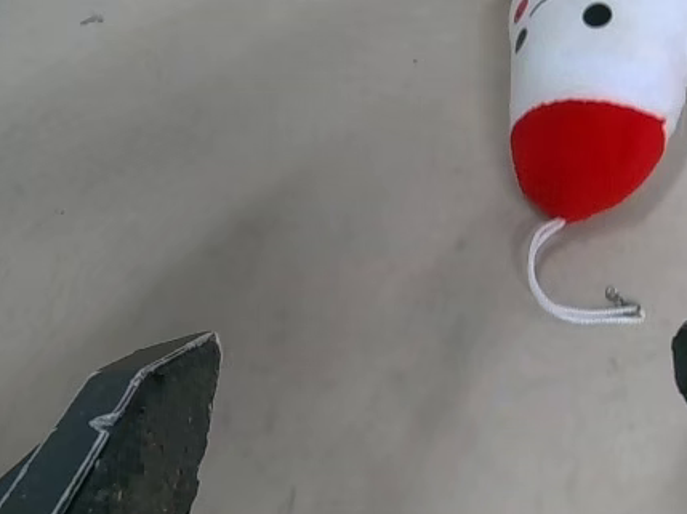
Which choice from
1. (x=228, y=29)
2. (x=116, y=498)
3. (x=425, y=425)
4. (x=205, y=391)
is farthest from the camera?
(x=228, y=29)

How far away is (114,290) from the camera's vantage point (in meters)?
0.196

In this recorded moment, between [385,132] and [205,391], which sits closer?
[205,391]

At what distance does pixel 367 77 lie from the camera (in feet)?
0.784

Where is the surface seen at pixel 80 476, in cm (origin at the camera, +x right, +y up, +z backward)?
(-2.5, -2.1, -6.2)

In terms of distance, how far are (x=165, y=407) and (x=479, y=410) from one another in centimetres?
11.3

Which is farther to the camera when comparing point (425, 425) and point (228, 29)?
point (228, 29)

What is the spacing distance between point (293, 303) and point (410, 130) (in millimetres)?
78

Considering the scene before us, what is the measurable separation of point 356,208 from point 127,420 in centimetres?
14.5

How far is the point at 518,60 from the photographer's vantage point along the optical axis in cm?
21.8

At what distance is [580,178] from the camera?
0.197 metres

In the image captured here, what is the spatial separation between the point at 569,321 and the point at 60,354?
0.489 ft

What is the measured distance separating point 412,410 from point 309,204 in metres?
0.076

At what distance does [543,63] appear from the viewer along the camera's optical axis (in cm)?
20.3

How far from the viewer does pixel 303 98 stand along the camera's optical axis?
23.5 centimetres

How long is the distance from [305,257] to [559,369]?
0.084 metres

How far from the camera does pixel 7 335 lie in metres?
0.190

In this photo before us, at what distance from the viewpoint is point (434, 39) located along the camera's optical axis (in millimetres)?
249

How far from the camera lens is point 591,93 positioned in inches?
7.49

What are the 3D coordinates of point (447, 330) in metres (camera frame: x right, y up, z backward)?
(0.031, -0.022, -0.185)

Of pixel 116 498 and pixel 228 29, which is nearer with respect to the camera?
pixel 116 498

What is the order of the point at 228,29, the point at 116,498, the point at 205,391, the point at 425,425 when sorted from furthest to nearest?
the point at 228,29 > the point at 425,425 > the point at 205,391 > the point at 116,498

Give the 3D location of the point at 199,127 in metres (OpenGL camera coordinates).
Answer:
(-0.050, 0.046, -0.228)
